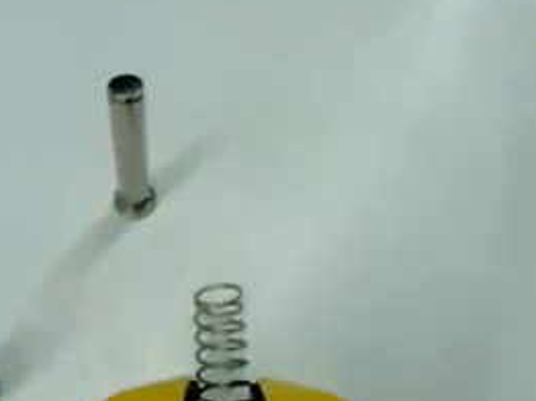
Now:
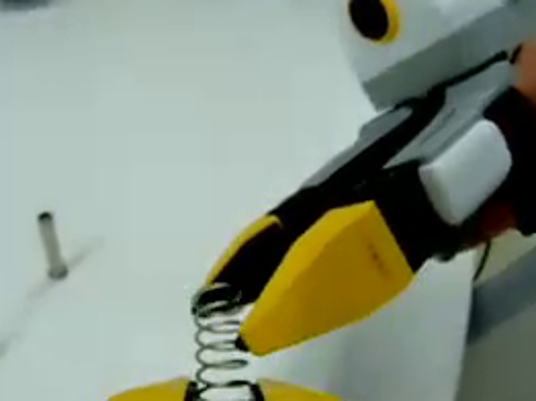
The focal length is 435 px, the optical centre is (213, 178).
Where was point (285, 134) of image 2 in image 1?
[437, 22]
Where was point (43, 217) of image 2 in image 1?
[123, 97]
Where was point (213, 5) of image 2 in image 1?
out of view
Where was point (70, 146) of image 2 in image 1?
[146, 3]
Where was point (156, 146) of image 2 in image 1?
[276, 12]
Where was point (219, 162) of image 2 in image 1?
[370, 44]
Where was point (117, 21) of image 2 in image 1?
out of view
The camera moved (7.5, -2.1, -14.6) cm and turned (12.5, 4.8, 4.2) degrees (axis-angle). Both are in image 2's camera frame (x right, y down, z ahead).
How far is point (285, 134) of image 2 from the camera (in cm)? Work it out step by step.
Same point in image 1: (437, 22)
Lens distortion: too large to triangulate
Estimated depth ≈ 51.3 cm
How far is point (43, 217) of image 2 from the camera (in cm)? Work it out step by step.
Same point in image 1: (123, 97)
Lens distortion: too large to triangulate
Estimated depth ≈ 28.2 cm
